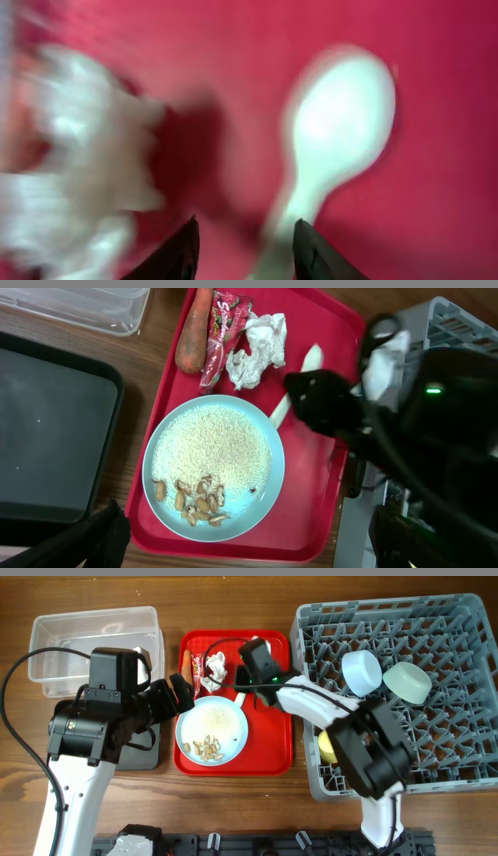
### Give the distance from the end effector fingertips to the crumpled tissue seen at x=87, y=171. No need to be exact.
Around 7cm

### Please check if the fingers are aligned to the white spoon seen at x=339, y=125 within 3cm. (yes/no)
No

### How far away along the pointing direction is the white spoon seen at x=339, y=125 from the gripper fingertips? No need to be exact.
Around 2cm

